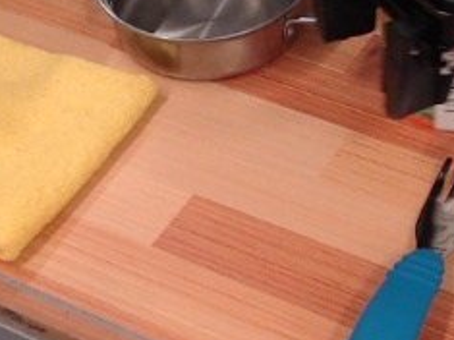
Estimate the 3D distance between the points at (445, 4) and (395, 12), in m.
0.04
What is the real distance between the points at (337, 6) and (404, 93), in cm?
6.5
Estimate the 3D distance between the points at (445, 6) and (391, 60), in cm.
4.0
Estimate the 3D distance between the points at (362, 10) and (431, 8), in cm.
7.7
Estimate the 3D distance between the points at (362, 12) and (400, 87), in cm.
6.8
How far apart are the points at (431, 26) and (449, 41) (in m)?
0.008
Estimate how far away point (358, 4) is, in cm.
49.2
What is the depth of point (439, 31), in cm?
42.4
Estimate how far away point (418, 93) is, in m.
0.45
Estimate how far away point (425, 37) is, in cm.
42.3
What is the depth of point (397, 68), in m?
0.43
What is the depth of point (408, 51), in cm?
42.4
